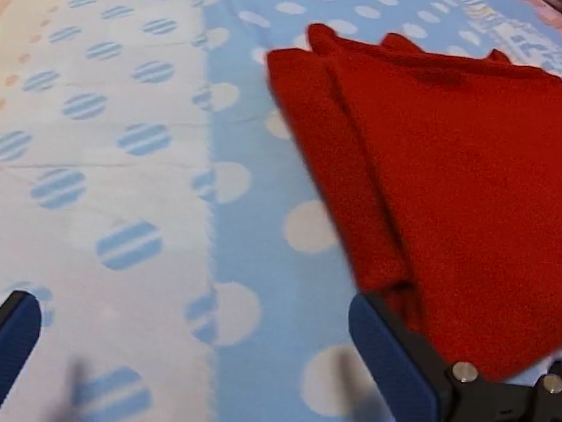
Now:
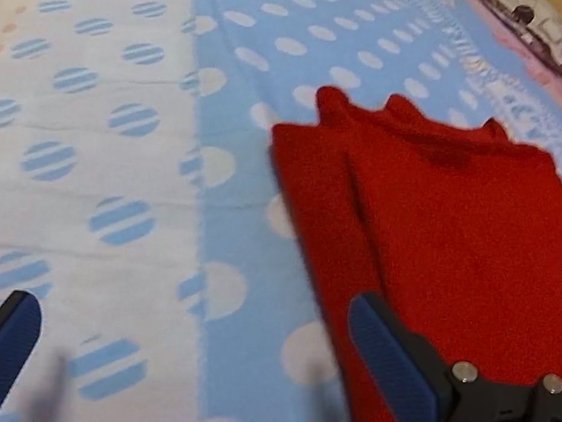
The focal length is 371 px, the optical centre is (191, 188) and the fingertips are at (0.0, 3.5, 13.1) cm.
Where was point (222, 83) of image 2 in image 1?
[227, 37]
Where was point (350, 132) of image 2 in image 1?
[339, 56]
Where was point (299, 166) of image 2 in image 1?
[289, 80]
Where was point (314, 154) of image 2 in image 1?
[306, 74]
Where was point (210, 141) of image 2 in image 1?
[218, 80]
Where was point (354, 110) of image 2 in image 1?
[343, 41]
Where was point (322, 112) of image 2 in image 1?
[313, 43]
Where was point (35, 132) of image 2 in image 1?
[73, 89]
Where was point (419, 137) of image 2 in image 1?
[410, 61]
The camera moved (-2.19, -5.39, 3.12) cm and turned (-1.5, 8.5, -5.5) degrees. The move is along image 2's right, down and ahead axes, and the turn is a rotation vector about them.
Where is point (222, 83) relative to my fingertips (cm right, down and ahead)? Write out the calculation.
In image 1: (227, 37)
Lens distortion: too large to triangulate
Depth by eye ≈ 25.2 cm
Right of the camera ≈ 2.2 cm
Down from the camera ≈ -7.4 cm
Offset = (right, down, depth) - fingertips = (2.2, -7.4, 25.2) - (0.0, 3.5, 13.1) = (2.2, -10.9, 12.1) cm
Between the fingers? no
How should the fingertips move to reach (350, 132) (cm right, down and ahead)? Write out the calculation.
In image 1: (339, 56)
Lens distortion: too large to triangulate
Depth by eye ≈ 20.7 cm
Right of the camera ≈ 9.6 cm
Down from the camera ≈ -3.3 cm
Offset = (right, down, depth) - fingertips = (9.6, -3.3, 20.7) - (0.0, 3.5, 13.1) = (9.6, -6.8, 7.6) cm
Between the fingers? no
